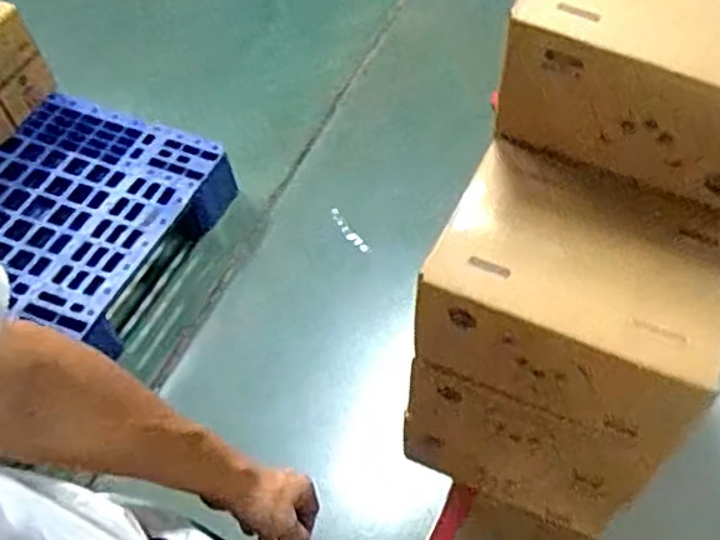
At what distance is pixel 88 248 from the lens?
1670 millimetres

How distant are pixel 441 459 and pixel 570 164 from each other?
33.1cm

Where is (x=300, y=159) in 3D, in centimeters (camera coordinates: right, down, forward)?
(-13.6, -27.9, 198.1)

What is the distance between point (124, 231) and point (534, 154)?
1.249 m

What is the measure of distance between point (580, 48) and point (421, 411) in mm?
346

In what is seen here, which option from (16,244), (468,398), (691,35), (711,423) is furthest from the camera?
(16,244)

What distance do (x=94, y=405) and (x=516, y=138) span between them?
1.176ft

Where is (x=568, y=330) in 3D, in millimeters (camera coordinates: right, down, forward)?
(145, 42, 509)

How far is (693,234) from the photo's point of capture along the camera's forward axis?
53.9 cm

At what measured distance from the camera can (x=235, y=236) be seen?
1854mm

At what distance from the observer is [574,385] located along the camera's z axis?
0.544m

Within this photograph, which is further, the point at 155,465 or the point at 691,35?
the point at 155,465

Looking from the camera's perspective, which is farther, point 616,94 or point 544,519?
point 544,519

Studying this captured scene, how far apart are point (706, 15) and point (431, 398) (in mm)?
372

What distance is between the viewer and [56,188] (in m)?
1.763

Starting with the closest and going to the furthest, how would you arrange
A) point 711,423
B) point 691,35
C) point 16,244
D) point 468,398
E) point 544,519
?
1. point 691,35
2. point 468,398
3. point 544,519
4. point 711,423
5. point 16,244

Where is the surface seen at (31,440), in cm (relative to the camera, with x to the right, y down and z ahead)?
(-19.7, 10.6, 51.3)

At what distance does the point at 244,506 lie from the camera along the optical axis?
683mm

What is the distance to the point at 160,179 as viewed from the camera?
1739mm

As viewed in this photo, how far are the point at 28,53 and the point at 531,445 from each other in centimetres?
161.2

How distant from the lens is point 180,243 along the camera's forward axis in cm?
183.0

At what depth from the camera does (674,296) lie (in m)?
0.511

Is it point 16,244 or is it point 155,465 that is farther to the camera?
point 16,244
